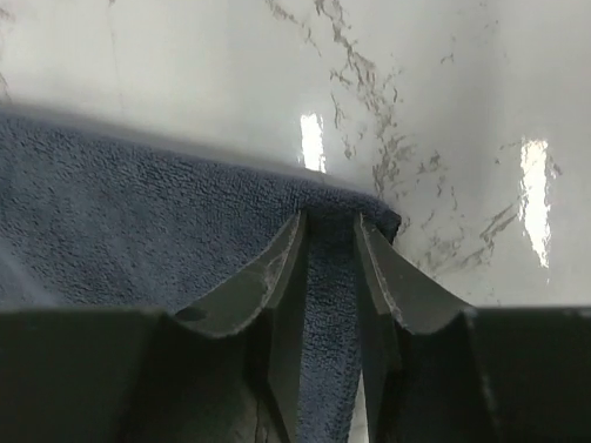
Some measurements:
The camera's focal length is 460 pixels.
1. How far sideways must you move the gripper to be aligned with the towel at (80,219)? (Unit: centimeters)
left: 10.0 cm
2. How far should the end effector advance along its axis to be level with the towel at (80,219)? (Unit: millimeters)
21 mm
